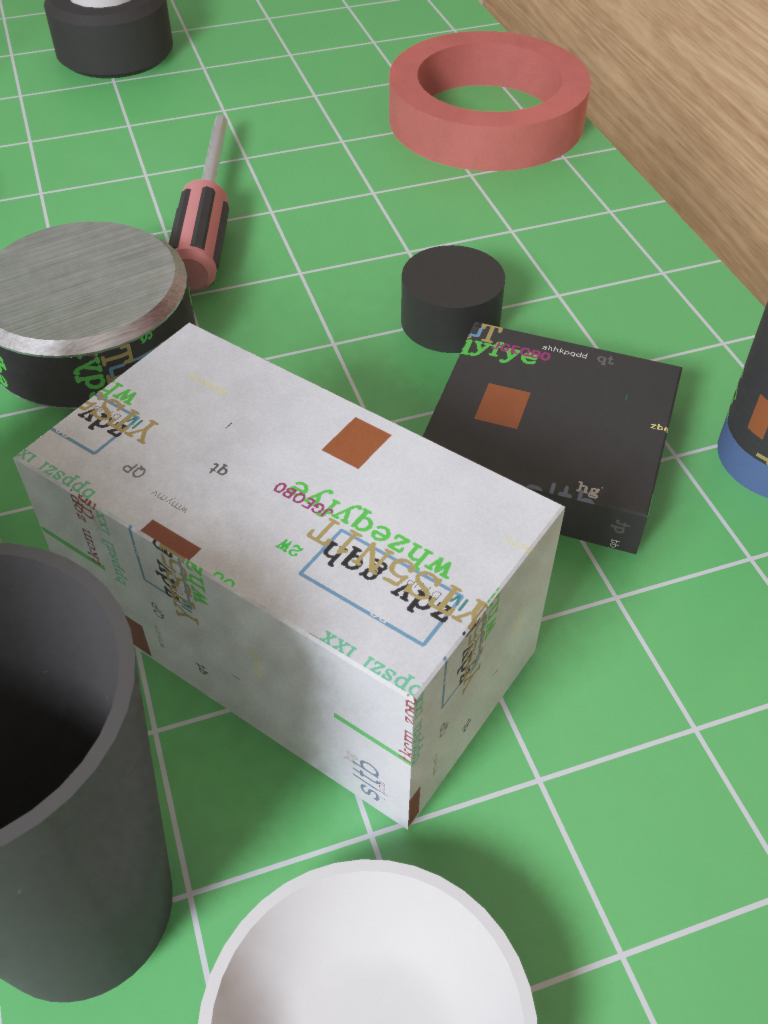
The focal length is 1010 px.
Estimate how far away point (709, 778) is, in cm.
29.6
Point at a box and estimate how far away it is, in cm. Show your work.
Position in the image: (562, 426)
Endpoints: (435, 408), (660, 460)
Span in pixels = √((660 − 435)² + (460 − 408)²) = 231 px
Real span ≈ 8.2 cm
Depth = focal length × real span ÷ span in pixels = 1010 × 8.2 ÷ 231 = 35.9 cm
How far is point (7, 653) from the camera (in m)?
0.229
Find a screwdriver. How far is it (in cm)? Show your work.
Position in the image: (202, 217)
Endpoints: (180, 198), (228, 206)
Span in pixels = √((228 − 180)² + (206 − 198)²) = 49 px
Real span ≈ 2.2 cm
Depth = focal length × real span ÷ span in pixels = 1010 × 2.2 ÷ 49 = 45.3 cm
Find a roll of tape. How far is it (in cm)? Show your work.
Position in the image: (482, 130)
Endpoints: (389, 101), (587, 101)
Span in pixels = 587 − 389 = 198 px
Real span ≈ 10.1 cm
Depth = focal length × real span ÷ span in pixels = 1010 × 10.1 ÷ 198 = 51.5 cm
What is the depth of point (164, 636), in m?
0.302
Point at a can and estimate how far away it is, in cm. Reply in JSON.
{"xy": [85, 308], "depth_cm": 38.4}
